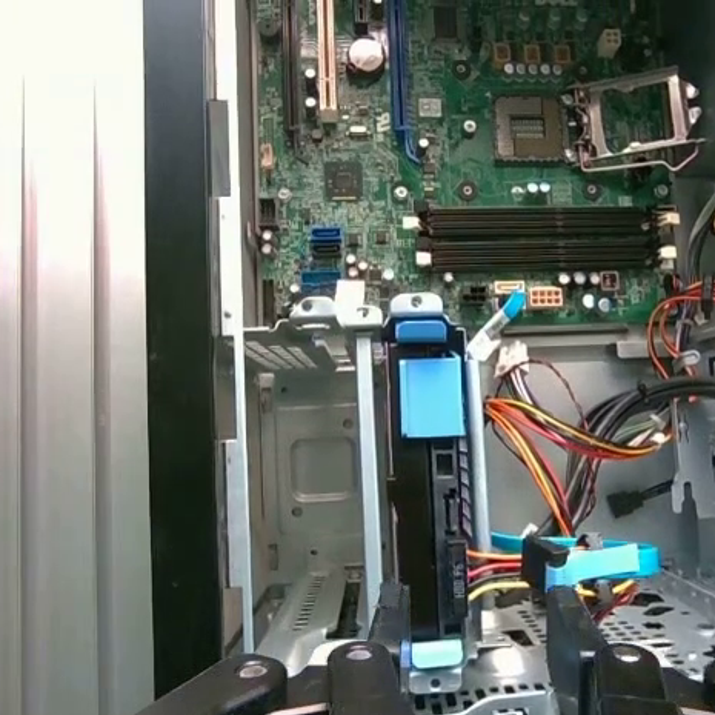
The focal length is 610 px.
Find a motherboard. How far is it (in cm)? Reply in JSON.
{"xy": [428, 165], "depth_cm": 35.7}
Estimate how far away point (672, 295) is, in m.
0.344
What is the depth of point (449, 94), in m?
0.365
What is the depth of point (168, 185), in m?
0.185
